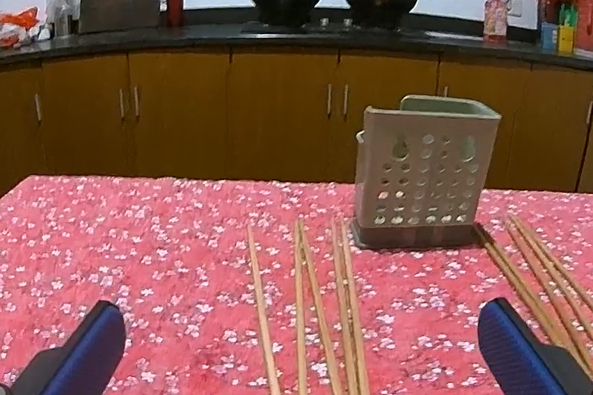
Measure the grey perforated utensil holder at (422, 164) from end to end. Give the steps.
Actual size ~ 15.9 cm
Edge pixels: (423, 247), (429, 96)
Size in pixels = sqrt((429 - 423)**2 + (247 - 96)**2) = 151 px
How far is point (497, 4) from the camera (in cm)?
184.4
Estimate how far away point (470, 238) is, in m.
0.44
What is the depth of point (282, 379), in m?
0.27
